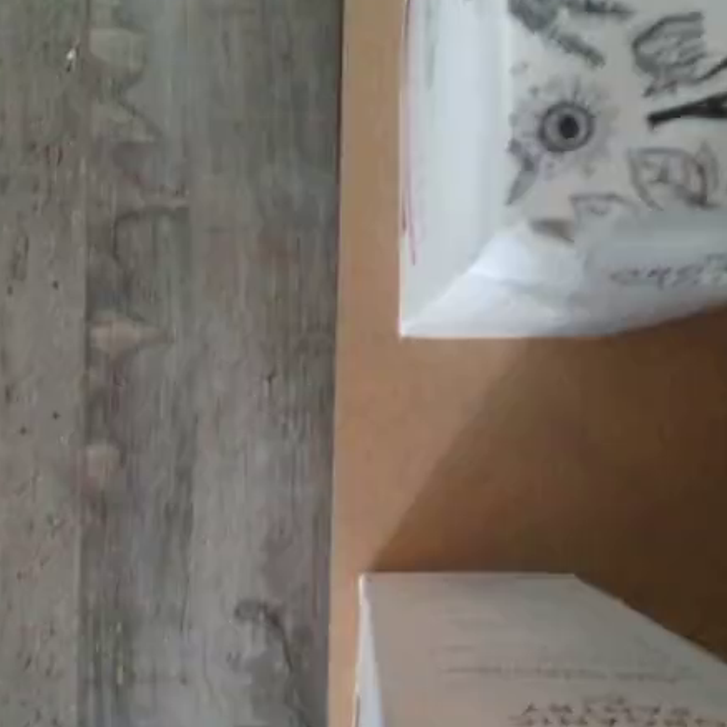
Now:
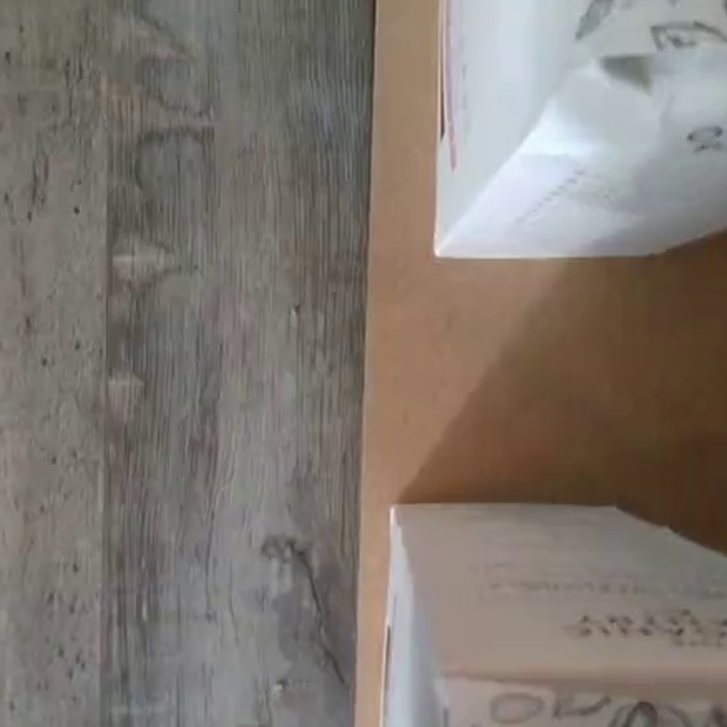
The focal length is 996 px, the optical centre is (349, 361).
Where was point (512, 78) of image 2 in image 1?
[460, 209]
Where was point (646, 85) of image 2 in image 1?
[569, 241]
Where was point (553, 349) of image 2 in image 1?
[511, 422]
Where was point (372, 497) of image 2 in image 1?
[341, 565]
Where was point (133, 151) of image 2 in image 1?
[111, 229]
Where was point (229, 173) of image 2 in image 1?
[204, 249]
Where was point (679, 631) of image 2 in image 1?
[613, 721]
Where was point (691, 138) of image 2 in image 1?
[613, 277]
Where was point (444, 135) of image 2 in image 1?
[405, 229]
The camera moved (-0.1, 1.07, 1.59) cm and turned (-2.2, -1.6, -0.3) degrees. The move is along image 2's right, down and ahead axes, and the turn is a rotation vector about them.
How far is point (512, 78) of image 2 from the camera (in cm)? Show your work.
Match in image 1: (460, 209)
Lens distortion: small
Corrected for the turn = (460, 209) rotated by (2.2, 1.6, 0.3) degrees = (490, 170)
Shift in y = 170 - 78 = 92 px
Pixels from centre = 170 - 361 = -191 px
Depth = (focal length · move down - pixels from centre · move ahead) / shift = (996 · 1.07 - (-191) · 1.59) / 92 = (1065.72 - (-303.69)) / 92 = 1369.41 / 92 = 14.9 cm
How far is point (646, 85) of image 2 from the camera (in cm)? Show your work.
Match in image 1: (569, 241)
Lens distortion: small
Corrected for the turn = (569, 241) rotated by (2.2, 1.6, 0.3) degrees = (600, 202)
Shift in y = 202 - 85 = 117 px
Pixels from centre = 202 - 361 = -159 px
Depth = (focal length · move down - pixels from centre · move ahead) / shift = (996 · 1.07 - (-159) · 1.59) / 117 = (1065.72 - (-252.81)) / 117 = 1318.53 / 117 = 11.3 cm
